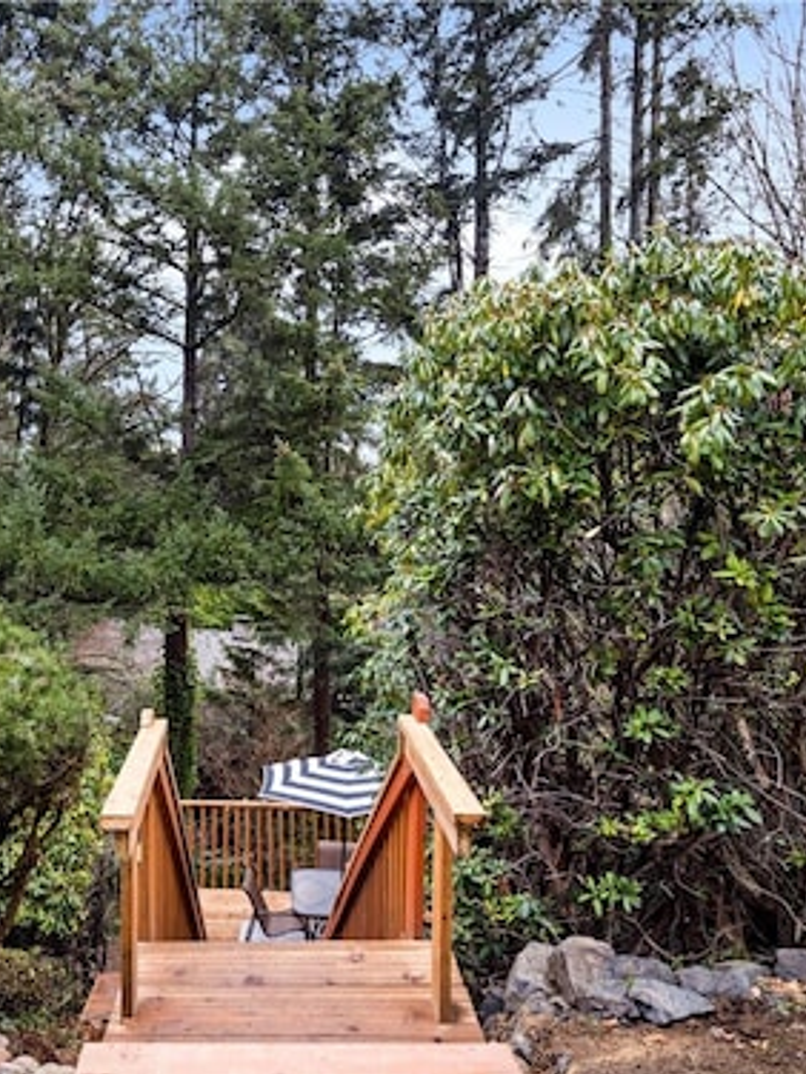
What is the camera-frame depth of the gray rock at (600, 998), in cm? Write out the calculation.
Edge pixels: (572, 1002), (634, 1002)
Real span across the view ≈ 22.5 cm
Apparent span = 634 − 572 = 62 px
Focal length ≈ 940 px
Depth = focal length × real span ÷ apparent span = 940 × 22.5 ÷ 62 = 341.1 cm
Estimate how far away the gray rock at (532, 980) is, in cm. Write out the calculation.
Edge pixels: (528, 942), (528, 1002)
Real span across the view ≈ 23.2 cm
Apparent span = 1002 − 942 = 60 px
Depth = focal length × real span ÷ apparent span = 940 × 23.2 ÷ 60 = 363.5 cm
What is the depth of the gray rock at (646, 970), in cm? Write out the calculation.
Edge pixels: (616, 972), (675, 972)
Real span across the view ≈ 22.4 cm
Apparent span = 675 − 616 = 59 px
Depth = focal length × real span ÷ apparent span = 940 × 22.4 ÷ 59 = 356.9 cm
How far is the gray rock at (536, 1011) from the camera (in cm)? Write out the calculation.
Edge pixels: (506, 1012), (566, 1006)
Real span across the view ≈ 22.0 cm
Apparent span = √((566 − 506)² + (1012 − 1006)²) = 60 px
Depth = focal length × real span ÷ apparent span = 940 × 22.0 ÷ 60 = 344.7 cm
